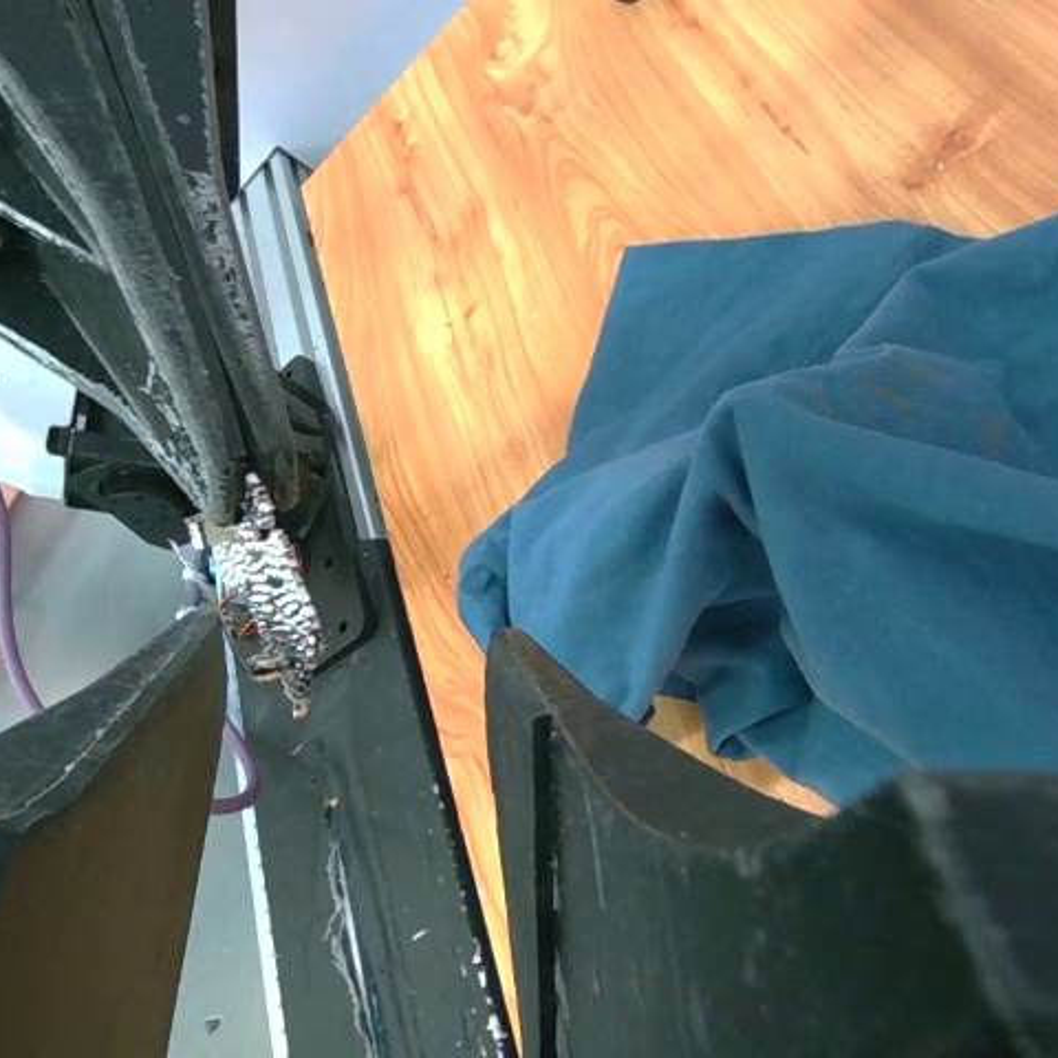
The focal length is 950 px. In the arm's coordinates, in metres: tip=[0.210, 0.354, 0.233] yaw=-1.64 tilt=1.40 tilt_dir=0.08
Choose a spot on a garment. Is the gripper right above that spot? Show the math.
Garment: pixel (926, 519)
Going straight down, the gripper lands at: (351, 637)
Offset right in the image ≈ 0.061 m
Offset up in the image ≈ 0.039 m
Image right, in the arm's axes = (cos(yaw), sin(yaw)) = (cos(-1.64), sin(-1.64)) = (-0.069, -0.998)
Image up, in the arm's axes = (-sin(yaw), cos(yaw)) = (0.998, -0.069)
Move = offset right × image right + offset up × image up = 0.061 × (-0.069, -0.998) + 0.039 × (0.998, -0.069) = (0.035, -0.064) m
Target = tip + move = (0.210, 0.354) + (0.035, -0.064) = (0.245, 0.290) m
Length of the move = √(0.035² + (-0.064)²) = 0.073 m
Lined up (within 0.02 m)? 0.073 ≥ 0.02, so no
